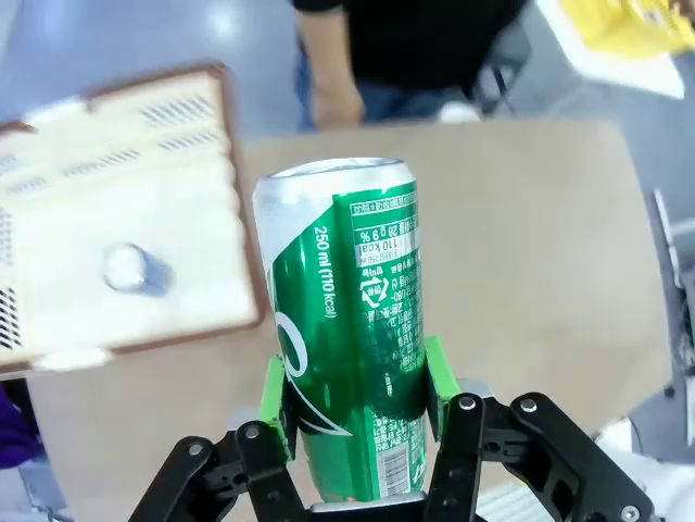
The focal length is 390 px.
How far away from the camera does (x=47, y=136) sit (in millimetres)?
326

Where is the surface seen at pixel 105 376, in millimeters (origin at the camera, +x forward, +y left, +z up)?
(454, 330, -150)

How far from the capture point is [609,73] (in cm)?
71.2

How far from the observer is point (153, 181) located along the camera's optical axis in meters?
0.49

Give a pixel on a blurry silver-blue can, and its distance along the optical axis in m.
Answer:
(136,269), 0.361 m

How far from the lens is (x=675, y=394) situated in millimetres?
1689

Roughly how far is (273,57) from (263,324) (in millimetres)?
1370

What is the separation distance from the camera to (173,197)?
0.50 metres

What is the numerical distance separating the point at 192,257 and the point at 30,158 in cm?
25.5

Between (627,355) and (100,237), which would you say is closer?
(100,237)

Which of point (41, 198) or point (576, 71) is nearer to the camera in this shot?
point (41, 198)

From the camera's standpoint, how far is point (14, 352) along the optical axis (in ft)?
1.28

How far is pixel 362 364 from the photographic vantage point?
0.11 m

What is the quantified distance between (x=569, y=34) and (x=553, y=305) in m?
0.63

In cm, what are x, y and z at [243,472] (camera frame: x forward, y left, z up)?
(9.7, 2.9, -5.7)

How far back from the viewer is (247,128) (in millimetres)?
1431

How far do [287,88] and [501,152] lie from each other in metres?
1.13

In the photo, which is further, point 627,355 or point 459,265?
point 627,355
